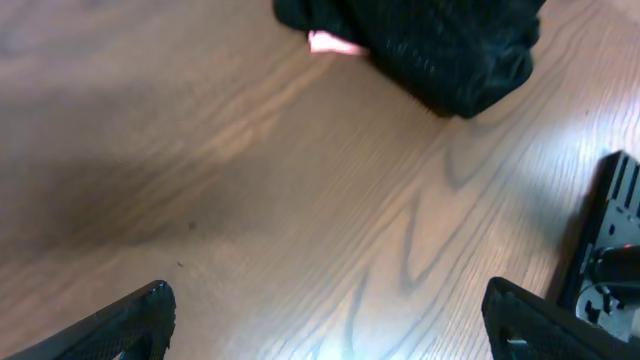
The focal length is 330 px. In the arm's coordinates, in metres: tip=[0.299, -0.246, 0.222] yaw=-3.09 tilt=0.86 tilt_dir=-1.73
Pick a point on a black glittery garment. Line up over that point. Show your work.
Black glittery garment: at (450, 45)
Going straight down, the gripper lands at: (262, 305)
Offset right in the picture: about 0.188 m
Offset up in the picture: about 0.282 m
Picture right, in the arm's axes = (cos(yaw), sin(yaw)) = (cos(-3.09), sin(-3.09)) = (-0.999, -0.052)
Picture up, in the arm's axes = (-sin(yaw), cos(yaw)) = (0.052, -0.999)
Move = offset right * picture right + offset up * picture up = 0.188 * (-0.999, -0.052) + 0.282 * (0.052, -0.999) = (-0.173, -0.291) m
New position = tip + move = (0.299, -0.246) + (-0.173, -0.291) = (0.126, -0.537) m
Length of the move = sqrt((-0.173)^2 + (-0.291)^2) = 0.339 m
Lined up to begin with (within 0.02 m)? 0.339 >= 0.02, so no
